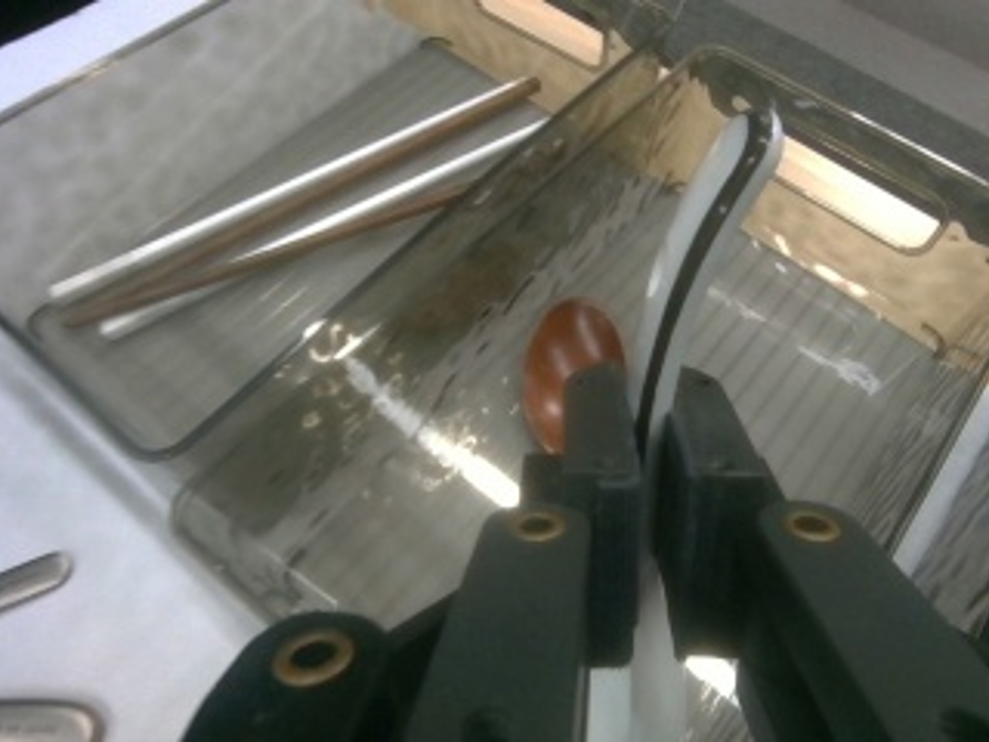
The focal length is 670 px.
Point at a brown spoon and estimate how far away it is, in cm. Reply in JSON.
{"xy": [576, 344], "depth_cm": 26.5}
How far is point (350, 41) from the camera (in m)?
0.34
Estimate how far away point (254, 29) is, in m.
0.29
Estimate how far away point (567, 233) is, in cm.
29.4
